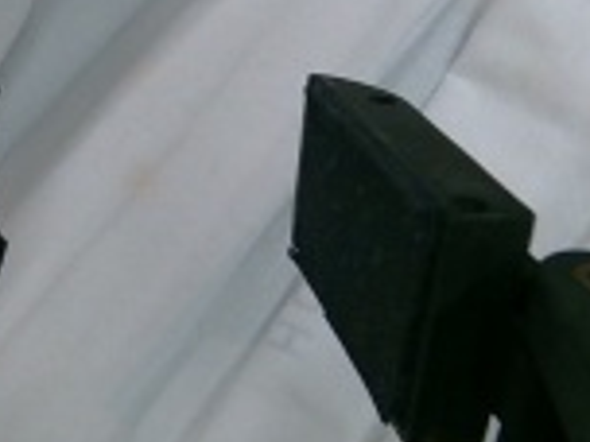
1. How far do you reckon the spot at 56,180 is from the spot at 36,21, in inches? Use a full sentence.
As the crow flies, the spot at 56,180 to the spot at 36,21 is 2.0 in.
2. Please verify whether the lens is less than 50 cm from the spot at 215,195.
Yes
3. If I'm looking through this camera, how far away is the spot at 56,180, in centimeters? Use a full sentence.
The distance from the camera to the spot at 56,180 is 22.8 cm.
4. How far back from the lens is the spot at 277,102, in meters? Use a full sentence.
Measured from the camera, the spot at 277,102 is 0.238 m away.
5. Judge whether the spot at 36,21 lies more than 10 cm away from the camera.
Yes
